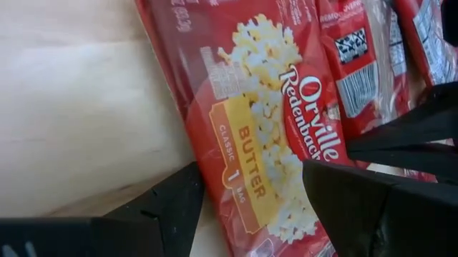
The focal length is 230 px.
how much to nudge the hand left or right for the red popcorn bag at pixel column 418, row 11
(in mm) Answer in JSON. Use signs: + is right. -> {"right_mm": 152}
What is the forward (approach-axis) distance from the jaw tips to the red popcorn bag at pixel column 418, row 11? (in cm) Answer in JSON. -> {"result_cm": 12.7}
